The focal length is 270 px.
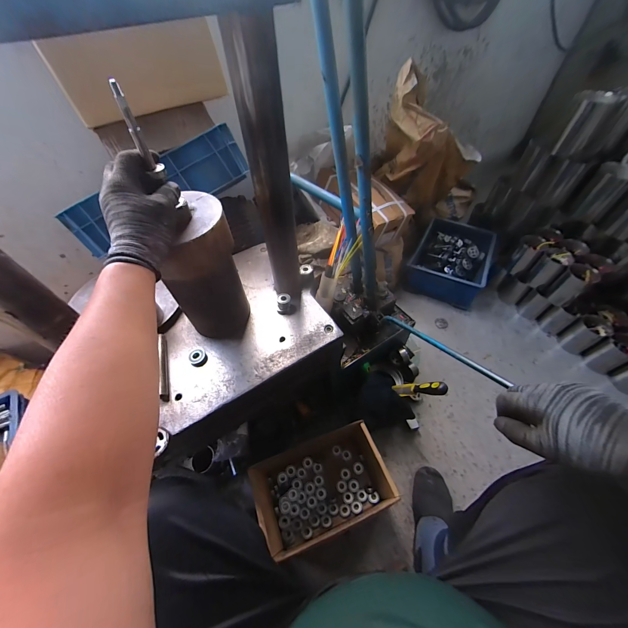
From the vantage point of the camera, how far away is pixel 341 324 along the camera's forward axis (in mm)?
739

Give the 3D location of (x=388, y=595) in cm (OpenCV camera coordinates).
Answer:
(8.9, 33.6, 32.0)

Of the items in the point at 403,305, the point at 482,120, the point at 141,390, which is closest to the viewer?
the point at 141,390

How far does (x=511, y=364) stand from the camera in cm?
93.7

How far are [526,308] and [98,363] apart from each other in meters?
1.301

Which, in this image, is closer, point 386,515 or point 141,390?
point 141,390

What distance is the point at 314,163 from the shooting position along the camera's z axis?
1035 mm

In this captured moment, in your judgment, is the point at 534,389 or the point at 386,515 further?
the point at 386,515

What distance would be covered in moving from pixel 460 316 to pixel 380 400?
22.69 inches

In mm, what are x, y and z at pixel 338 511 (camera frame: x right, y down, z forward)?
(65, 518, 702)

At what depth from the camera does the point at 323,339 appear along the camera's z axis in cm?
56.9

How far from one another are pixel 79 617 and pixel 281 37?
1.160 metres

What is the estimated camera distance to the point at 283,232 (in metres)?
0.497

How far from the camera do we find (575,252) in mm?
941

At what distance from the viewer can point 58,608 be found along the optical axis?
0.140 m

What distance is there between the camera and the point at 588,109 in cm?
83.9

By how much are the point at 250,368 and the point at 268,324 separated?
110mm

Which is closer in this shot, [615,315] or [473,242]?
[615,315]

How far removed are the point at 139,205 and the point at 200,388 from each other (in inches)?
13.08

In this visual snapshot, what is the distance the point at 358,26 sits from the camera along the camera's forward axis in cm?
36.3

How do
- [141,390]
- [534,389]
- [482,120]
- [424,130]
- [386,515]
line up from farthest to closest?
[482,120] > [424,130] > [386,515] > [534,389] > [141,390]

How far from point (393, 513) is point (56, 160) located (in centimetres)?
126.9

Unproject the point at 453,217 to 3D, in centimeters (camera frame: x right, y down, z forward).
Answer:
(66.7, -46.0, 128.1)
